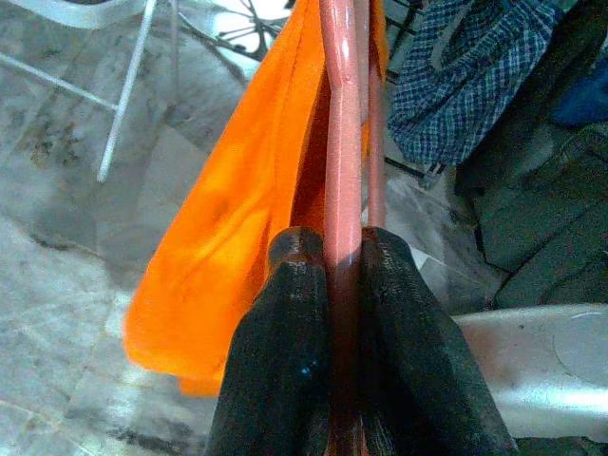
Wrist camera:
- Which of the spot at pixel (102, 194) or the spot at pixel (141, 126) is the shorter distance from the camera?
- The spot at pixel (102, 194)
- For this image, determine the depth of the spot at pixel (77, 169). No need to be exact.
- 93 centimeters
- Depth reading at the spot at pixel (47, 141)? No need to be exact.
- 96 centimeters
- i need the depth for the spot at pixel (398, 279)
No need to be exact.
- 7 centimeters
